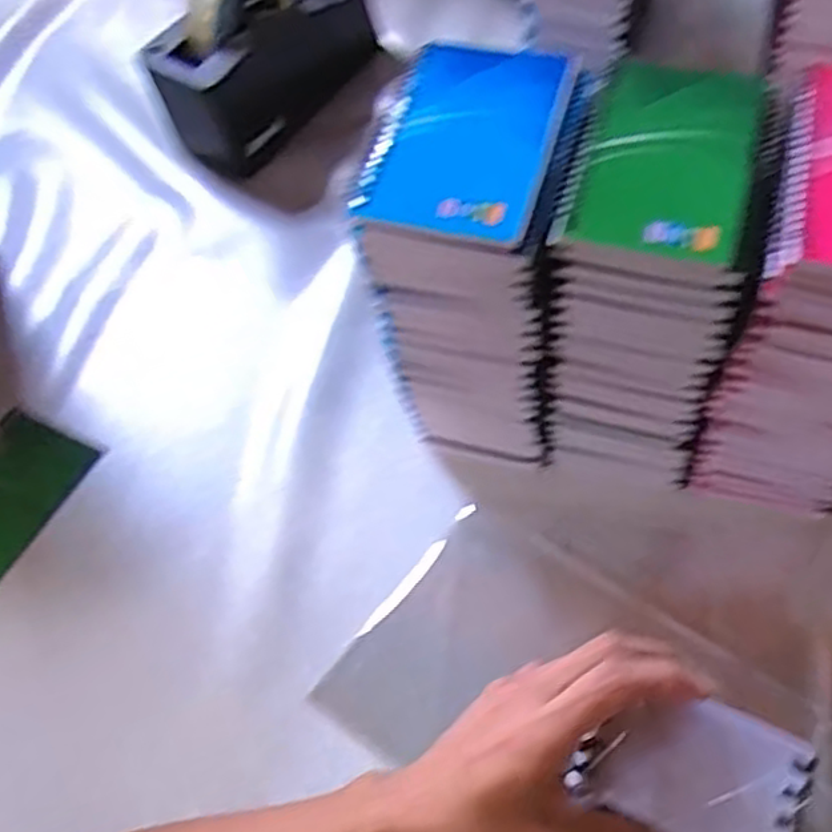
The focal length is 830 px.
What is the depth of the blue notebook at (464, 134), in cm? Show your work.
Opposite edges: (497, 50), (435, 237)
Actual size ≈ 9.9 cm
Size in the image = √((497 − 435)² + (237 − 50)²) = 197 px
Depth = focal length × actual size ÷ size in the image = 830 × 9.9 ÷ 197 = 41.7 cm
